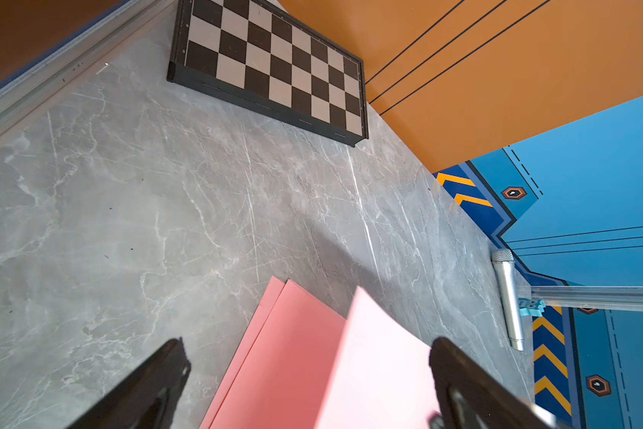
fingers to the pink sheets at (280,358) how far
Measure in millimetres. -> 266 mm
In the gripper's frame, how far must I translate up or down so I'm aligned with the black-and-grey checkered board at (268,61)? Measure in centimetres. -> up by 9.6 cm
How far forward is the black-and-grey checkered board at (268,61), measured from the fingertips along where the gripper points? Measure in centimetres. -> 35.2 cm
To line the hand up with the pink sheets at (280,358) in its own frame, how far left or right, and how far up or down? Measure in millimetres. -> left by 37 mm and down by 219 mm
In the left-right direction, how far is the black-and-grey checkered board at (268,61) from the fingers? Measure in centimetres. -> left by 5.9 cm
